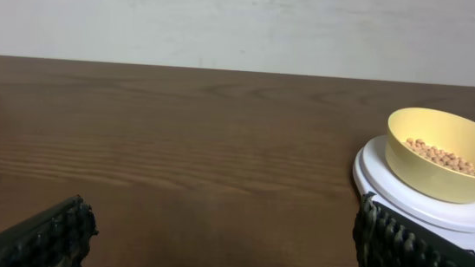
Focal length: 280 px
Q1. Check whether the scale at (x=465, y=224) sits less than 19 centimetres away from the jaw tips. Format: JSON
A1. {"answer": false}

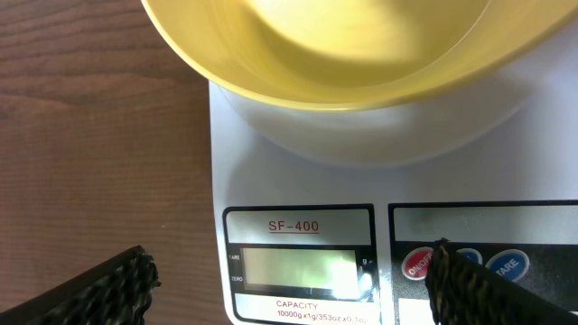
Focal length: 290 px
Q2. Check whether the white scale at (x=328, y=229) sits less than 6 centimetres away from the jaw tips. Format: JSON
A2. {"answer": true}

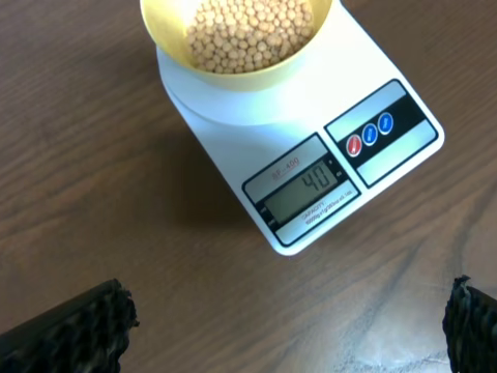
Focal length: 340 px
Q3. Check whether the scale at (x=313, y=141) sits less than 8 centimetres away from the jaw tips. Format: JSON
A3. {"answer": false}

